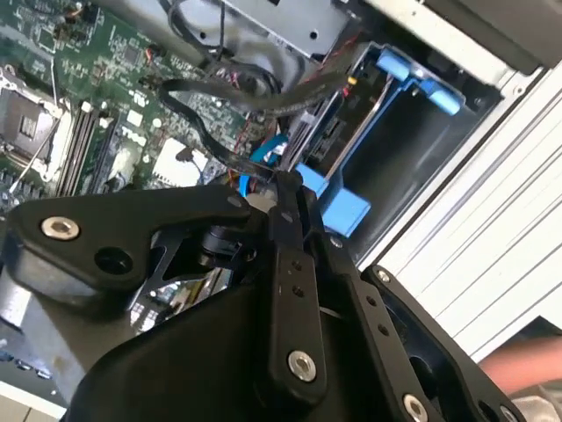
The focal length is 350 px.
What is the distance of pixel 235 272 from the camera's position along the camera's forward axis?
11.0 centimetres

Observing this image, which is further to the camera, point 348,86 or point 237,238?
point 348,86

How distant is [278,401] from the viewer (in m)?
0.060

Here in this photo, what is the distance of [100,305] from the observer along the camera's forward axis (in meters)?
0.067

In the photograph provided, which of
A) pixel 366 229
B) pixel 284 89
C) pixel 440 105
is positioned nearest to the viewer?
pixel 440 105

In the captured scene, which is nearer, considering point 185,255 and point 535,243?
point 185,255

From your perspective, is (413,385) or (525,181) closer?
(413,385)

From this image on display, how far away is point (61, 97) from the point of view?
1.119 feet

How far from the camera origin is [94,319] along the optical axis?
2.66 inches

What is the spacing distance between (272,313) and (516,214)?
0.368 meters

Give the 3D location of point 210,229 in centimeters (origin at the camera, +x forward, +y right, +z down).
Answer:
(10.4, -2.1, 0.6)

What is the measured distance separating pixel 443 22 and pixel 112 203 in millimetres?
157

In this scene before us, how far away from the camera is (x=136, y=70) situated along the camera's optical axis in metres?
0.324

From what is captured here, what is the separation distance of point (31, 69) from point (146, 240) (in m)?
0.360

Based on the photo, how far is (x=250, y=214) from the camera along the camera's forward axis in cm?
11.4

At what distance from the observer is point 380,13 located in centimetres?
16.9

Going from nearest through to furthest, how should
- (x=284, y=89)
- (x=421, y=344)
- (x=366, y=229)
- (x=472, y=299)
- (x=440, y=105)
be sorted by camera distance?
(x=421, y=344) → (x=440, y=105) → (x=366, y=229) → (x=284, y=89) → (x=472, y=299)

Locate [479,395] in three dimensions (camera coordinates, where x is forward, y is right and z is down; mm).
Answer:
(81, 47, 44)

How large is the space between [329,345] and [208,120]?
290mm

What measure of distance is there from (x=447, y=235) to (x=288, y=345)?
13.86 inches

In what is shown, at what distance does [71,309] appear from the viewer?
0.218 ft

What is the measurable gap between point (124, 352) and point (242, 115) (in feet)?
0.961

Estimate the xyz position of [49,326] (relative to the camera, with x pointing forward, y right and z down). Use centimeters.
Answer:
(6.4, -4.3, 2.2)
